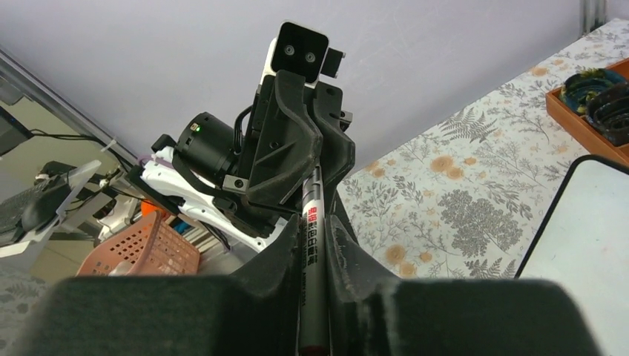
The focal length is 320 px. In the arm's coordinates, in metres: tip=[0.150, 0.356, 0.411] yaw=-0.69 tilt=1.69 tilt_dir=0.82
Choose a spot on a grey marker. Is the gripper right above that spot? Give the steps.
Grey marker: pixel (314, 215)
Spot straight below the gripper: (315, 221)
Error right in the picture ≈ 0.007 m
Error up in the picture ≈ -0.010 m
Picture right, in the arm's axes = (cos(yaw), sin(yaw)) = (cos(-0.69), sin(-0.69)) = (0.771, -0.637)
Picture up, in the arm's axes = (-sin(yaw), cos(yaw)) = (0.637, 0.771)
Move = error right × picture right + error up × picture up = 0.007 × (0.771, -0.637) + (-0.010) × (0.637, 0.771) = (-0.001, -0.012) m
New position = tip + move = (0.150, 0.356) + (-0.001, -0.012) = (0.149, 0.344) m
Length of the move = √((-0.001)² + (-0.012)²) = 0.012 m
Lined up (within 0.02 m)? 0.012 < 0.02, so yes
